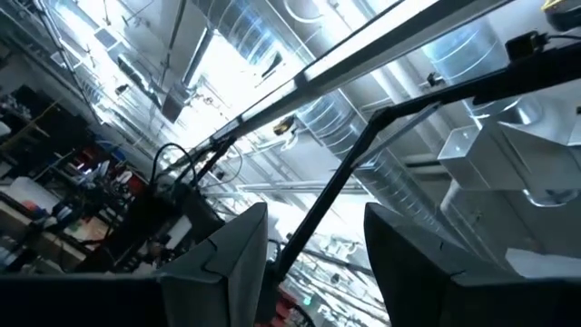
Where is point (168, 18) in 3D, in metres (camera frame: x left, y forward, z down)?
(1.552, 3.651, -1.843)

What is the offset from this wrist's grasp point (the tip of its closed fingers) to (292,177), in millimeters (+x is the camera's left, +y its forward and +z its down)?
(4, 4769, 173)

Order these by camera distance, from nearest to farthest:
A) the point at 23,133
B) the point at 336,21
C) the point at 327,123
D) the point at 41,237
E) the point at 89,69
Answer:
the point at 41,237, the point at 336,21, the point at 327,123, the point at 23,133, the point at 89,69

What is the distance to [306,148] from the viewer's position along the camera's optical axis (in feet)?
13.072

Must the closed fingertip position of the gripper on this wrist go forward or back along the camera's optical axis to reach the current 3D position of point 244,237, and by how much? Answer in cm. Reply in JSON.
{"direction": "back", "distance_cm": 3.4}

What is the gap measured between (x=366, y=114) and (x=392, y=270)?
283.9 cm

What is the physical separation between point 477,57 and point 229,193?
497.4 cm

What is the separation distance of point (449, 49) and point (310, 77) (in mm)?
788

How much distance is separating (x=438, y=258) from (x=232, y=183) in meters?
5.960

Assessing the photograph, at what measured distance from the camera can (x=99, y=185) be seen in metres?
2.607

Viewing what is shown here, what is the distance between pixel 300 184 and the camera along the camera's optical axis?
4718 mm

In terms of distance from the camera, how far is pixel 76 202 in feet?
4.959

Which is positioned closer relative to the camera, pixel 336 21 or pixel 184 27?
pixel 336 21

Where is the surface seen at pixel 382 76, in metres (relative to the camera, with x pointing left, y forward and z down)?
(-0.687, 2.235, -0.679)

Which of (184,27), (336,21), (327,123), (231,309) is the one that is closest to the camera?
(231,309)

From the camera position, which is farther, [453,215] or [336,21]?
[453,215]

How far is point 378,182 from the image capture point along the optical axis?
9.702 feet

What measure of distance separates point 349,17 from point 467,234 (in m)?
2.291

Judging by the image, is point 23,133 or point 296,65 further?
point 23,133

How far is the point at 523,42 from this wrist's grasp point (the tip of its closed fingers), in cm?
73.0

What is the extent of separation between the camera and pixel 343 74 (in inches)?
62.73

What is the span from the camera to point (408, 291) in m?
0.075

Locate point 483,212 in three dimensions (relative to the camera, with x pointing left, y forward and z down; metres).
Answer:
(-1.816, 2.773, 0.439)

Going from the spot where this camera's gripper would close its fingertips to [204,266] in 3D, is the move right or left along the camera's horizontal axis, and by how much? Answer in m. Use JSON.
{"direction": "left", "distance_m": 0.028}

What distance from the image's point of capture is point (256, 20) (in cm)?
229.0

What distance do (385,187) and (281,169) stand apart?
7.231 feet

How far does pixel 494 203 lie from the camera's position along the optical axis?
9.126 feet
